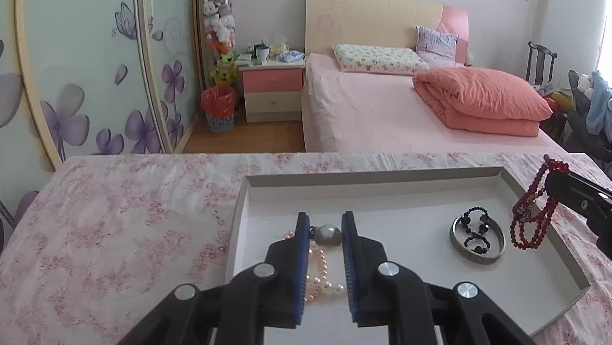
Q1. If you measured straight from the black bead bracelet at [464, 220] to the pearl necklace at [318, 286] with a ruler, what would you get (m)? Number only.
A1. 0.166

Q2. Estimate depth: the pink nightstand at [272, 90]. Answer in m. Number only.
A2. 1.795

